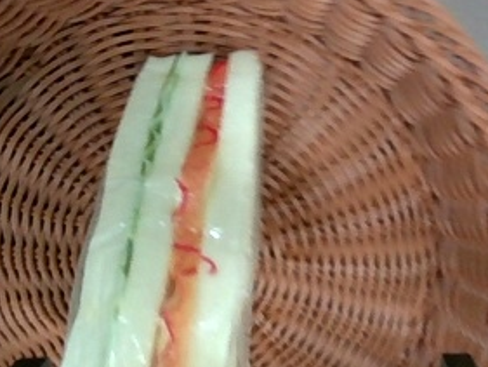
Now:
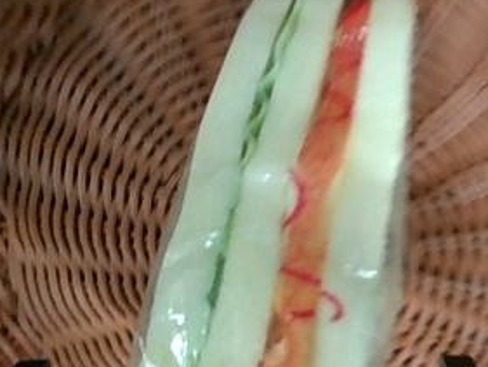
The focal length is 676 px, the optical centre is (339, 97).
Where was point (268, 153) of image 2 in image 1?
[160, 170]
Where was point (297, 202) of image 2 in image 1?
[182, 200]
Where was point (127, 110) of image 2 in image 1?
[49, 158]
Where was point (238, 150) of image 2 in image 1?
[139, 169]
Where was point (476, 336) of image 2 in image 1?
[332, 305]
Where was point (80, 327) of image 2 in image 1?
[18, 340]
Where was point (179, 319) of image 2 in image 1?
[103, 284]
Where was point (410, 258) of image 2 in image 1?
[274, 247]
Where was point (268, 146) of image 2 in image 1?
[160, 165]
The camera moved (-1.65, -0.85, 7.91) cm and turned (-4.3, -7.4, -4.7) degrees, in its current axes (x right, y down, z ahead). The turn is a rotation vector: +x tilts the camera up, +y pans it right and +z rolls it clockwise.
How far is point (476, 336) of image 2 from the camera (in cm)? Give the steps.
Same point in image 1: (332, 305)
Lens distortion: small
With the camera's turn undone = (332, 305) rotated by (4.3, 7.4, 4.7) degrees = (404, 254)
Disparity in y = 254 − 336 = -82 px
Pixels from centre = 254 − 97 = 157 px
Depth = (focal length × move down − pixels from centre × move ahead) / disparity = (676 × (-0.85) − 157 × 7.91) / (-82) = (-574.6 − 1241.87) / (-82) = -1816.47 / (-82) = 22.2 cm
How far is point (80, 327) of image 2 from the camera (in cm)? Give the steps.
Same point in image 1: (18, 340)
Lens distortion: small
With the camera's turn undone = (18, 340) rotated by (4.3, 7.4, 4.7) degrees = (110, 252)
Disparity in y = 252 − 327 = -75 px
Pixels from centre = 252 − 97 = 155 px
Depth = (focal length × move down − pixels from centre × move ahead) / disparity = (676 × (-0.85) − 155 × 7.91) / (-75) = (-574.6 − 1226.05) / (-75) = -1800.65 / (-75) = 24.0 cm
